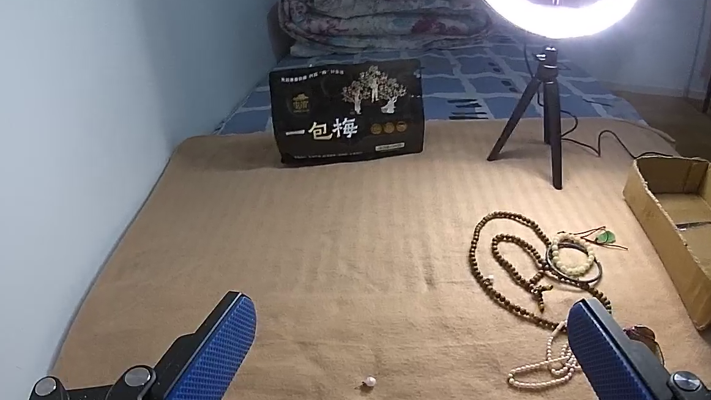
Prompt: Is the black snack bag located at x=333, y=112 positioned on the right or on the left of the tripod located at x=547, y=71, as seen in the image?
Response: Left.

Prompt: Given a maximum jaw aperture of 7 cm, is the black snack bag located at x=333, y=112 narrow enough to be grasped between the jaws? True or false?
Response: False.

